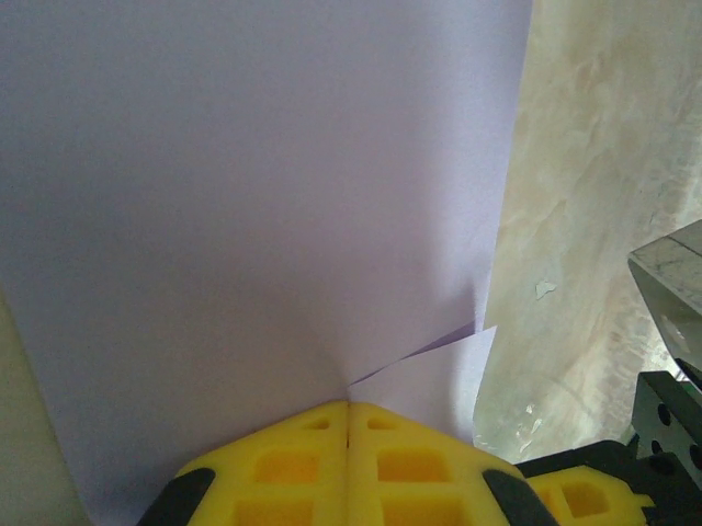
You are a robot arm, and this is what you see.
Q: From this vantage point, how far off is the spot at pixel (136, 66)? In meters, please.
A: About 0.050m from the camera.
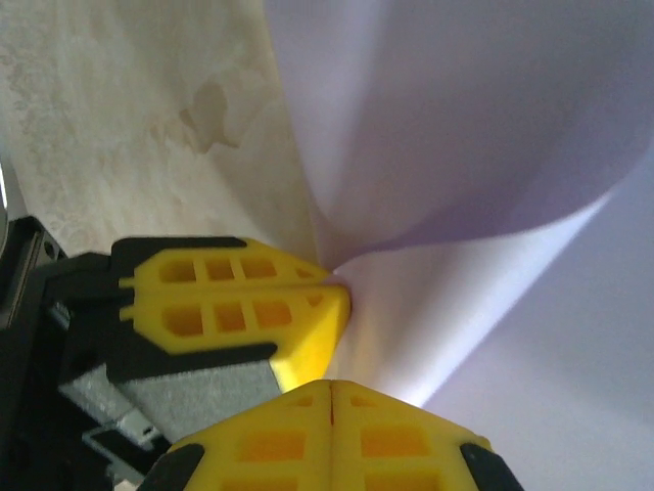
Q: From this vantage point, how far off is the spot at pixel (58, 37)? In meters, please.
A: About 0.270m from the camera.
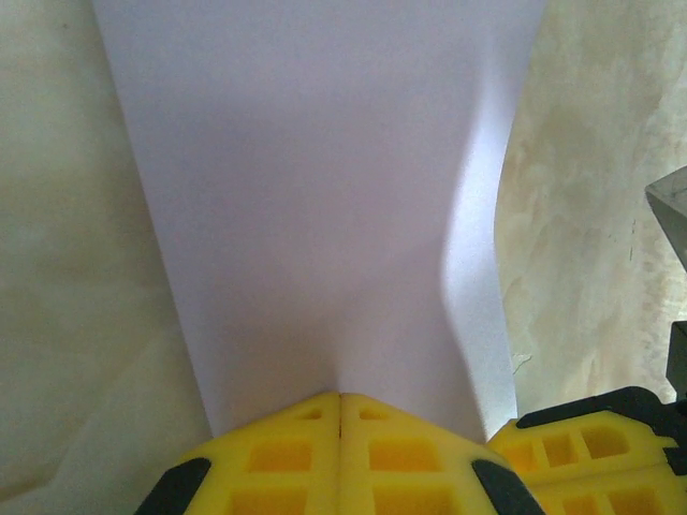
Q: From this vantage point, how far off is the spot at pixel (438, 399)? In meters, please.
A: About 0.118m from the camera.
